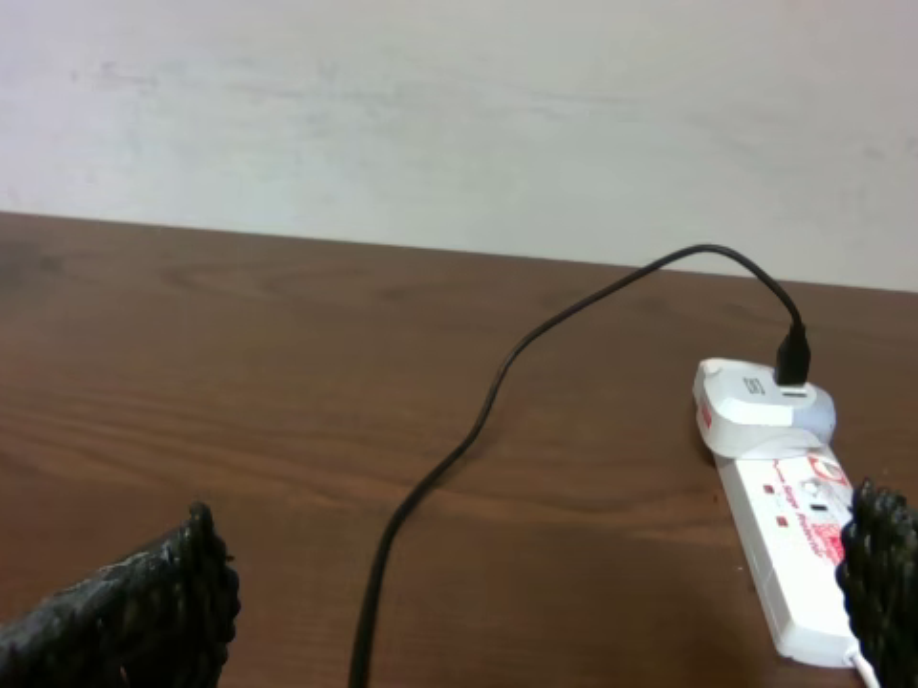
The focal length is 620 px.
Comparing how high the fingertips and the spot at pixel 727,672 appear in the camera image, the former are higher.
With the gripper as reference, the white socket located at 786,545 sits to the right.
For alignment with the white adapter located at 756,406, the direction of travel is right.
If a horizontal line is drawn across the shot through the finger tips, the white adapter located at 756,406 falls above it.
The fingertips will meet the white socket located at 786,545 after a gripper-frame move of 0.120 m right, 0.130 m down and 0.146 m forward.
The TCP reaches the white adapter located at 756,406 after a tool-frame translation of 0.122 m right, 0.096 m down and 0.213 m forward.
